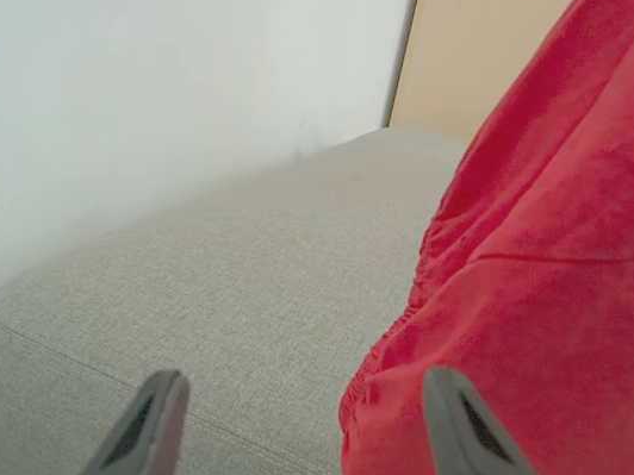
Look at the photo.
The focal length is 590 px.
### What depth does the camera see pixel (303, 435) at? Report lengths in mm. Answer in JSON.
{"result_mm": 377}

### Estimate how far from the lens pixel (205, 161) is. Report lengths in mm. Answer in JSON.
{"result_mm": 939}

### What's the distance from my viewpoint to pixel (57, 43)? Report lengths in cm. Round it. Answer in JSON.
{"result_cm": 62}

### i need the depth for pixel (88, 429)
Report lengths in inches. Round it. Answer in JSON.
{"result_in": 16}

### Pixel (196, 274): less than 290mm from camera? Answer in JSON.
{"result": false}

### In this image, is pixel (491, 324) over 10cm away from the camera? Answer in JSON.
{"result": true}

